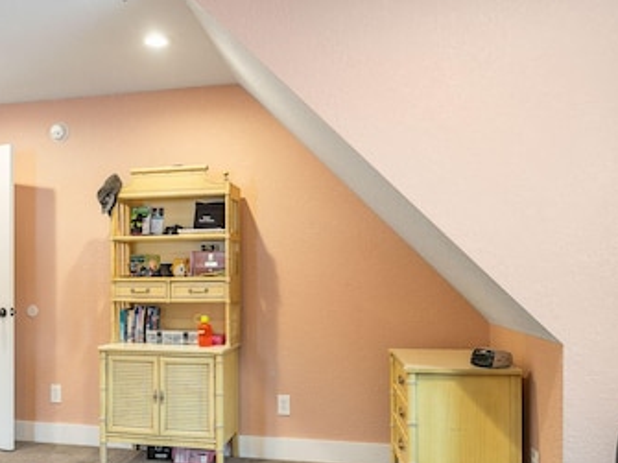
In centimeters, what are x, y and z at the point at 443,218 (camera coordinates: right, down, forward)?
(47, -4, 204)

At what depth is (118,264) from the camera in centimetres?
323

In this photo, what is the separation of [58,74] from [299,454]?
2.77 metres

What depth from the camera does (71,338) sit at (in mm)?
3422

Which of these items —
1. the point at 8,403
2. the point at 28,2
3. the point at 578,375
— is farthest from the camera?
the point at 8,403

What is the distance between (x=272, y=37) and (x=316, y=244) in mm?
1461

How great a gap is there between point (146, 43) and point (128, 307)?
1546mm

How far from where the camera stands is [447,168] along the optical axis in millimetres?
2064

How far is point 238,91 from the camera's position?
352cm

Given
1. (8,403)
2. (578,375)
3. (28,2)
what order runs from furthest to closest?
(8,403) → (28,2) → (578,375)

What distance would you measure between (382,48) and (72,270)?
2486mm

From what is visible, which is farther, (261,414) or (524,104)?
(261,414)

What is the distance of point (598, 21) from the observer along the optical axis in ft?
6.81

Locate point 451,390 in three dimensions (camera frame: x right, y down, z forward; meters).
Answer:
(0.61, 0.70, 2.40)

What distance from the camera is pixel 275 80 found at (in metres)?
2.24

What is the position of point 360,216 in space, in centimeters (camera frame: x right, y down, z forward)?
(29, -8, 337)

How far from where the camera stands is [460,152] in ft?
6.77

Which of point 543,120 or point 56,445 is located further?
point 56,445

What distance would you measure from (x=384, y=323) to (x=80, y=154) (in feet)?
7.56

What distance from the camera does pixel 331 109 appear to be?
2.12 meters

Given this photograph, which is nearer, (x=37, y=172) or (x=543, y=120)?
(x=543, y=120)

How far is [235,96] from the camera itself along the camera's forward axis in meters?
3.51

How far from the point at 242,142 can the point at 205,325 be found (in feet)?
3.90
